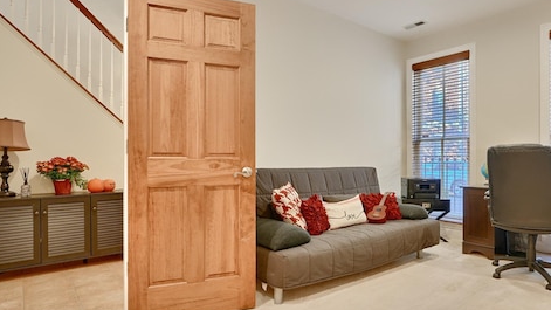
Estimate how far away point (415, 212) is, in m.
3.84
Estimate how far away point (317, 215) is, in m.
3.24
